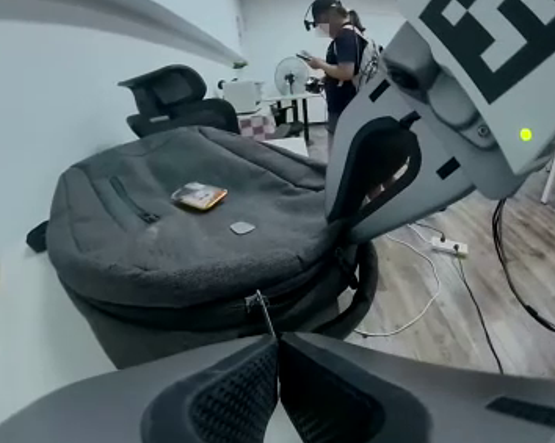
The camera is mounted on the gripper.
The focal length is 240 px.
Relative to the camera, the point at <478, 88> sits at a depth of 65 mm.
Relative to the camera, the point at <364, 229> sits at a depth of 155 mm.
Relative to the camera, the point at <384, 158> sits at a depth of 165 mm.
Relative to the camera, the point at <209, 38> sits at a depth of 1889 mm.
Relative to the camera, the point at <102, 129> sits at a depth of 815 mm.
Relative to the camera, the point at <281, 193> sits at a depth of 285 mm.
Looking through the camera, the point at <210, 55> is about 2297 mm away.
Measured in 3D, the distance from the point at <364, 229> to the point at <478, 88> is 107 mm.
